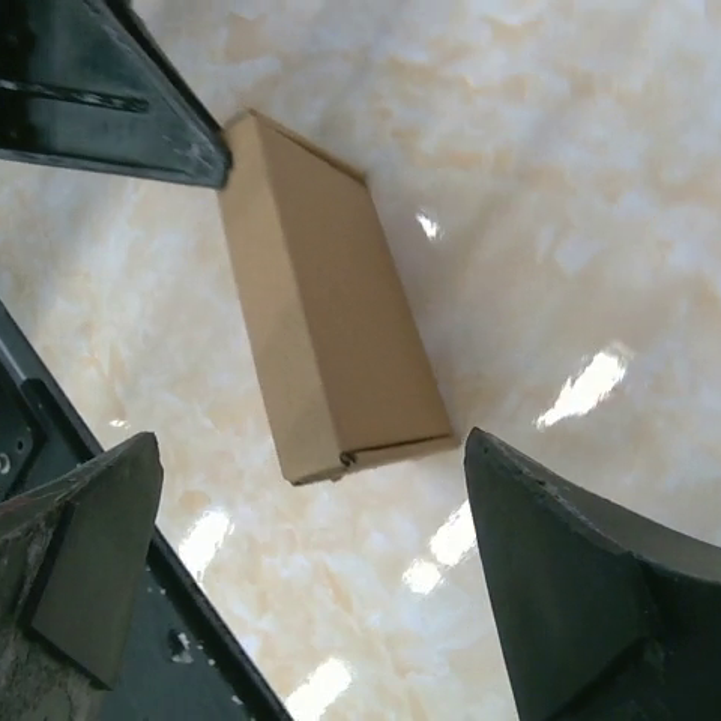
Relative to the gripper, the plain brown cardboard box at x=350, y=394 is on the right.
Depth-wise, along the approach, the plain brown cardboard box lies in front of the fingers by 0.04 m.
